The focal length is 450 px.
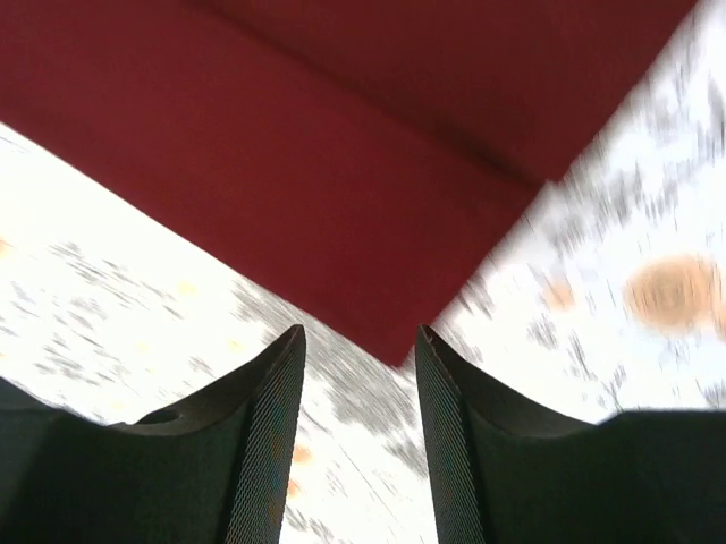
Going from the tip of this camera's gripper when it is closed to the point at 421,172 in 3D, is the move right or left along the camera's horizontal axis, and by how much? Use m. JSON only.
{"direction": "right", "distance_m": 0.029}

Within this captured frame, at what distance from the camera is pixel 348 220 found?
0.229 m

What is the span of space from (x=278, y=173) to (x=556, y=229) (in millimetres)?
139

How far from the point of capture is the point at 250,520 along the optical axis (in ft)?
0.255

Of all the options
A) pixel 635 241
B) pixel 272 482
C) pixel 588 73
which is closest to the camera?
pixel 272 482

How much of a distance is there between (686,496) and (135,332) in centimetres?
31.6

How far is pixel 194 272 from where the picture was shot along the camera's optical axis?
263mm

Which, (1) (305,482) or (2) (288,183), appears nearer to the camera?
(2) (288,183)

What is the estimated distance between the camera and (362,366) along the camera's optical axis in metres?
0.268

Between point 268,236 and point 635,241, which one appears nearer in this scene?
point 635,241

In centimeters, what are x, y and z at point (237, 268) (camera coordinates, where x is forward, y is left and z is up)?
(25.5, 7.2, 0.5)

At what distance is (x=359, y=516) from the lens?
1.071 feet

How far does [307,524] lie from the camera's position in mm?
343

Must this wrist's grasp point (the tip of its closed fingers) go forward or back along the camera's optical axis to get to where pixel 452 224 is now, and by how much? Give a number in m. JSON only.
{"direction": "forward", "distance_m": 0.070}

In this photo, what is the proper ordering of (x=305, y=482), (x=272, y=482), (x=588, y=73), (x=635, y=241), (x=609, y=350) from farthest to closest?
(x=305, y=482) → (x=609, y=350) → (x=635, y=241) → (x=588, y=73) → (x=272, y=482)

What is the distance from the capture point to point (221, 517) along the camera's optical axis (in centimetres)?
6.6

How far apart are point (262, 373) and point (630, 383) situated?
0.713 feet

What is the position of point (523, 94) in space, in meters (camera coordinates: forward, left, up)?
(0.188, -0.068, 0.078)

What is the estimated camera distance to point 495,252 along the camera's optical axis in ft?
0.725

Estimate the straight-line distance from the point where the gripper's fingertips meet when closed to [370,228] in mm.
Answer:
91

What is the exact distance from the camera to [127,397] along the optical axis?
322 mm

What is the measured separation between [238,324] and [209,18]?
0.164 m

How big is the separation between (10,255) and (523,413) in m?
0.334

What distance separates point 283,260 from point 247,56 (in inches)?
4.03

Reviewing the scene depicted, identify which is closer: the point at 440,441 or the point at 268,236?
the point at 440,441

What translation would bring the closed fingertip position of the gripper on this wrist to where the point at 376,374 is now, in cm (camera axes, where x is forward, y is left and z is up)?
(11.9, -0.9, -3.9)

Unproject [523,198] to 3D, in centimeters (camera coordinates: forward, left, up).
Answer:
(20.7, -7.5, 3.7)
